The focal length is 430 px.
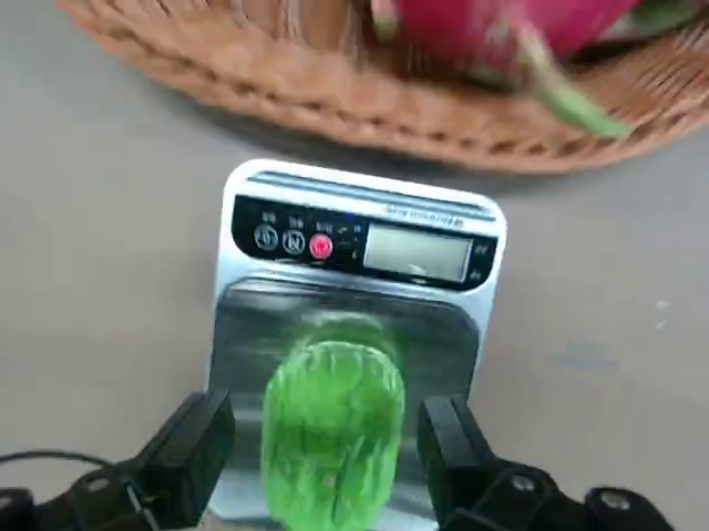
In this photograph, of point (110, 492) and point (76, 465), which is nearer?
point (110, 492)

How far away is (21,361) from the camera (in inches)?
9.95

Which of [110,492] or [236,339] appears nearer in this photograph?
[110,492]

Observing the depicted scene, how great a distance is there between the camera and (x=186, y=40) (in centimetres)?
18.3

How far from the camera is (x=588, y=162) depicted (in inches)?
6.91

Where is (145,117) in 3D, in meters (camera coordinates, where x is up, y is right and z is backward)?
(0.083, -0.115, -0.230)

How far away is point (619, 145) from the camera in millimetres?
174

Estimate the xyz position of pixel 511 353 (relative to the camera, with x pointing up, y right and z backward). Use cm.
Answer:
(-5.0, 9.1, -25.4)

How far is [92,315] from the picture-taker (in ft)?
0.815

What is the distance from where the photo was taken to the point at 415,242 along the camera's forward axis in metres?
0.224

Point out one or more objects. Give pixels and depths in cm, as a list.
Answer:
- white electronic scale (361, 183): 22.3 cm
- green apple (332, 431): 15.8 cm

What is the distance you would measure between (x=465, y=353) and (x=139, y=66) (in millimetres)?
200

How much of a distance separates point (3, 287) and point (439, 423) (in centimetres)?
26.2

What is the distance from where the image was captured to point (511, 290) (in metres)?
0.248

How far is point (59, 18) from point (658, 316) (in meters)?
0.371

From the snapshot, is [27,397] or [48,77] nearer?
[48,77]

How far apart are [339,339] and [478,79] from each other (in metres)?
0.150

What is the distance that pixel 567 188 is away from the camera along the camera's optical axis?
0.782 feet
